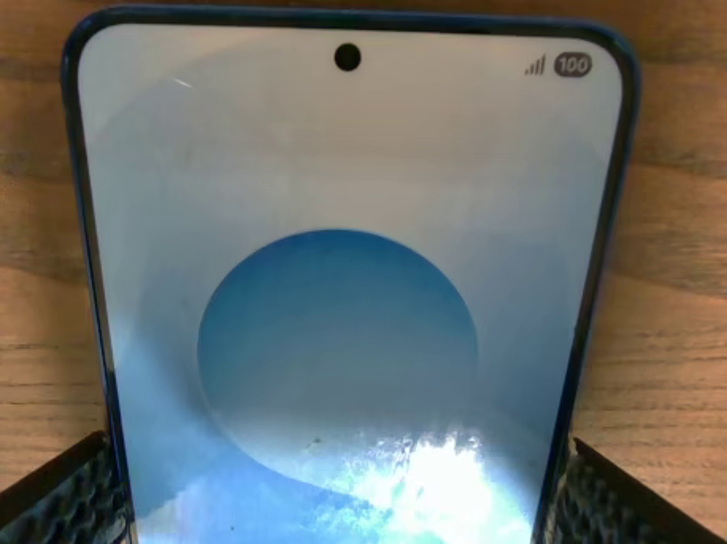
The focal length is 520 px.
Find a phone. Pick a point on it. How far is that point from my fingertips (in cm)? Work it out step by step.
Where the fingertips would meet: pixel (337, 468), depth ≈ 9.5 cm
Phone: pixel (350, 165), depth ≈ 6.6 cm
Ahead = object depth - fingertip depth = 6.6 - 9.5 = -2.9 cm
Right of the fingertips ≈ 0.2 cm
Down from the fingertips ≈ -4.9 cm
Distance = √(ahead² + right² + down²) = √((-2.9)² + 0.2² + (-4.9)²) = 5.7 cm
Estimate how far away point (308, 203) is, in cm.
6.8
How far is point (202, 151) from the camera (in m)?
0.066
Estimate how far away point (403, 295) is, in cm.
7.2
